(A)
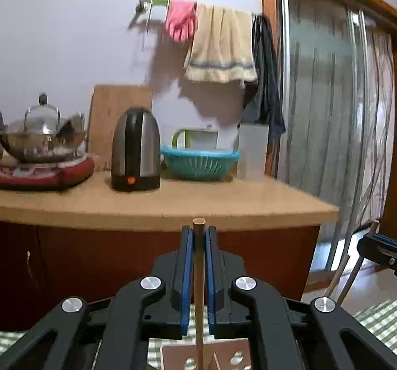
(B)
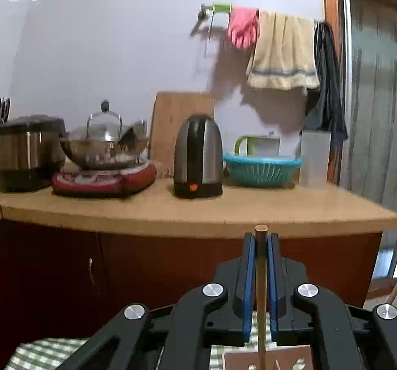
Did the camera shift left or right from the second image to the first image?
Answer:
right
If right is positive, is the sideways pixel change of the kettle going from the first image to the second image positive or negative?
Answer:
positive
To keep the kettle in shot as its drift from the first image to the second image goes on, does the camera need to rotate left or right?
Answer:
right
